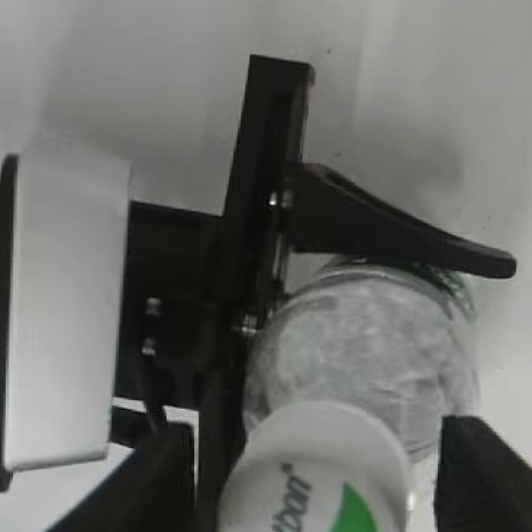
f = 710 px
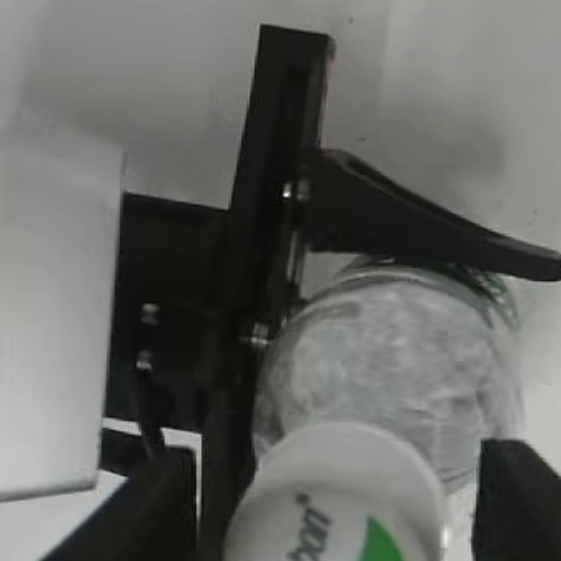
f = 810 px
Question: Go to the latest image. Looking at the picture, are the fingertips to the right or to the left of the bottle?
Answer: left

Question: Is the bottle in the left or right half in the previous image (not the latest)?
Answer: right

